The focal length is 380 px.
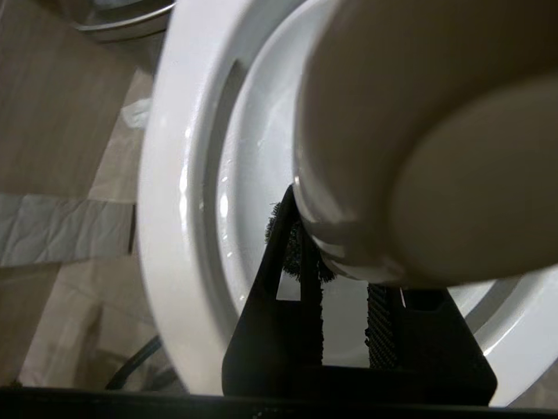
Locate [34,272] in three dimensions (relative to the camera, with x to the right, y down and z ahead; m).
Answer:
(-0.465, 0.119, 0.743)

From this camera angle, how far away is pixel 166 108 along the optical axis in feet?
0.96

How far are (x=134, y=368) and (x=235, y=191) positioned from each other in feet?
1.77

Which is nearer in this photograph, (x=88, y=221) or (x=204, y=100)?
(x=204, y=100)

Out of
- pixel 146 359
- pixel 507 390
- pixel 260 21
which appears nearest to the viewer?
pixel 507 390

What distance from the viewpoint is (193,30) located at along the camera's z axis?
28.9 cm

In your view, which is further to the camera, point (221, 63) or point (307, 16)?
point (307, 16)

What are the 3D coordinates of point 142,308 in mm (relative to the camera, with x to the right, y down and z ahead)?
(-264, 192, 748)

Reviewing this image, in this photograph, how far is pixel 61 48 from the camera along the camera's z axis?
1.936 feet

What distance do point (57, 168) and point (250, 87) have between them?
1.600 ft

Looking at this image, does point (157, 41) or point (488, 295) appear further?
point (157, 41)

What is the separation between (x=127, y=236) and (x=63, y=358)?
0.941 feet

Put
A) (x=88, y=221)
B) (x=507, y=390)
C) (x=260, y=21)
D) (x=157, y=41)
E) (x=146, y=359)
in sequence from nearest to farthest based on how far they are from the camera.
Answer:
1. (x=507, y=390)
2. (x=260, y=21)
3. (x=157, y=41)
4. (x=88, y=221)
5. (x=146, y=359)

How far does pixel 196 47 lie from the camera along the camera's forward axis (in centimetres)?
28.8

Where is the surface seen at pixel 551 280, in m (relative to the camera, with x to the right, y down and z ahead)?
(0.196, 0.051, 0.256)

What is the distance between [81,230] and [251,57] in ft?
1.43

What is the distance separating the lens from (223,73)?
29.8 centimetres

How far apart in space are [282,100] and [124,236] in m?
0.47

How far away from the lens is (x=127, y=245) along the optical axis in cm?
74.3

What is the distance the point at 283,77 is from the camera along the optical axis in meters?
0.38

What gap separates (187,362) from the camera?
11.46 inches

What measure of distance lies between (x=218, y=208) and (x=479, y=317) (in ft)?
0.78

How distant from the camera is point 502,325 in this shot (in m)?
0.27
